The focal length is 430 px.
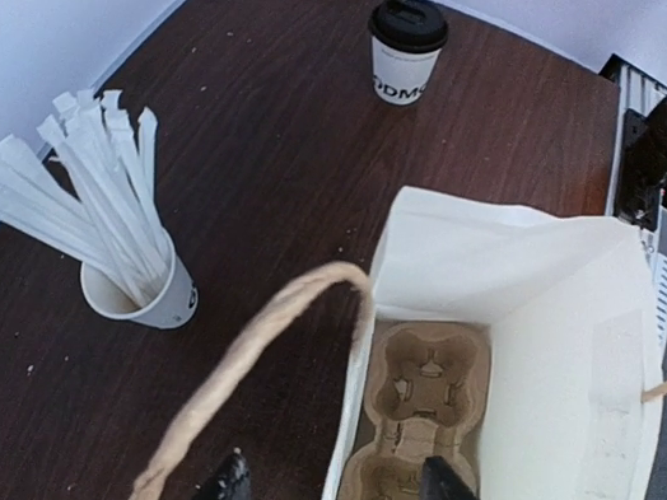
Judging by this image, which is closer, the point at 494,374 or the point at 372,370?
the point at 494,374

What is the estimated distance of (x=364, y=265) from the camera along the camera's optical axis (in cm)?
43.9

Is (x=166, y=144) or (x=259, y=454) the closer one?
(x=259, y=454)

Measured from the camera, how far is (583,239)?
177mm

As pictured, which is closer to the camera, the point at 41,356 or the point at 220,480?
the point at 220,480

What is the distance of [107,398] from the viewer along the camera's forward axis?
0.386 metres

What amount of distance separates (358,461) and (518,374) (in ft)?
0.459

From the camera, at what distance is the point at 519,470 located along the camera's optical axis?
239 millimetres

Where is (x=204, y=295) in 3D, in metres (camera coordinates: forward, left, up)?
(0.427, 0.133, -0.047)

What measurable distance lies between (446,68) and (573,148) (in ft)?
0.670

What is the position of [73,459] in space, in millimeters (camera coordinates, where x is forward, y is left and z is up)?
(360, 276, -222)

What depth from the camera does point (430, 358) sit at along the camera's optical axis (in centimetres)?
36.9

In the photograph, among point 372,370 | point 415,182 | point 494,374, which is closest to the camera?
point 494,374

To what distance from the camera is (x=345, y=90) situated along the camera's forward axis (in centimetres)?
52.3

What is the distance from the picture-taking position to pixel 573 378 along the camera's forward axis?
20.5cm

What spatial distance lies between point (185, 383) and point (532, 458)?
12.59 inches

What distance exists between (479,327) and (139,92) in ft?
1.709

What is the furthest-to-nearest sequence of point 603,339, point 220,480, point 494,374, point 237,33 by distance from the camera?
point 237,33 > point 494,374 > point 603,339 > point 220,480

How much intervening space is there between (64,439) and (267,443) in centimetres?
22.8

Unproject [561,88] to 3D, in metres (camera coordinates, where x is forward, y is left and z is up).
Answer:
(0.536, -0.334, 0.237)

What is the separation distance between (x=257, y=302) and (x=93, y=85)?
43.8 centimetres

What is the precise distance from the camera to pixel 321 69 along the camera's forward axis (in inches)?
21.17

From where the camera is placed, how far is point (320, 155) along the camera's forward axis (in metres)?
0.487
